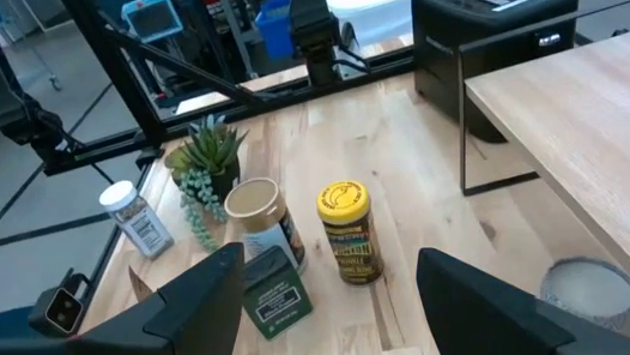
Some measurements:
the point at (x=611, y=284) distance from lens:
309 mm
the point at (x=350, y=191) z distance from camera:
358 mm
true distance the point at (x=607, y=110) to the point at (x=383, y=125):
352 mm
the point at (x=383, y=125) camera distance:
629 mm
the point at (x=441, y=234) range from camera:
430 mm
the point at (x=181, y=86) or the point at (x=380, y=154) in front:
the point at (x=380, y=154)
